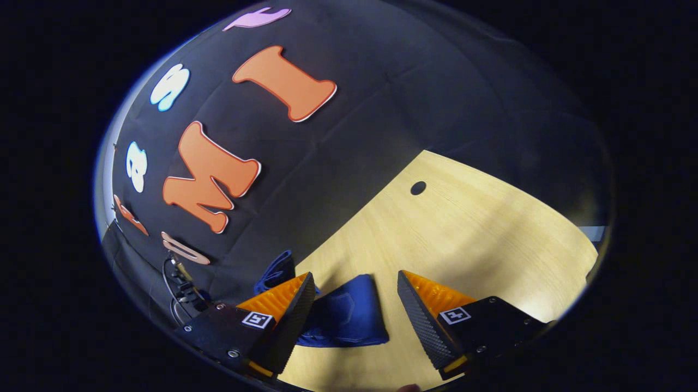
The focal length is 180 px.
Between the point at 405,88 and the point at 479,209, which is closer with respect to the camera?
the point at 479,209

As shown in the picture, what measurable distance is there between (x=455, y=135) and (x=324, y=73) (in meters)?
0.541

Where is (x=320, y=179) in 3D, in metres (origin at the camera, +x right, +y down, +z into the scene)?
(-0.093, -0.076, 0.544)

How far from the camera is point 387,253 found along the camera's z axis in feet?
1.385

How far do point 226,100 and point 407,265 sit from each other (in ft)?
2.229

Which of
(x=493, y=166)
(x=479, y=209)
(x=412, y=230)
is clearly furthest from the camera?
(x=493, y=166)

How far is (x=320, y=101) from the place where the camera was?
410 mm

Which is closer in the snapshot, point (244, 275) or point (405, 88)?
point (405, 88)

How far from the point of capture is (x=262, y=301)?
0.088 metres

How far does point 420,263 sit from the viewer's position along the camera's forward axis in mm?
340

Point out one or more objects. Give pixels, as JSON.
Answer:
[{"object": "jeans", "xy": [349, 319]}]

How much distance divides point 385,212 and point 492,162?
56.5 cm

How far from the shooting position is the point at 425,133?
557 mm

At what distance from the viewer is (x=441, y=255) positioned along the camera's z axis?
0.318 metres

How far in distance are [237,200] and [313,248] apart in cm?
38.4

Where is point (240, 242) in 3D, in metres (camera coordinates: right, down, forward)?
(-0.434, 0.187, 0.575)

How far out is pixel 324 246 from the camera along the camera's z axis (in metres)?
0.677

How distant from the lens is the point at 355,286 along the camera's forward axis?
0.353m
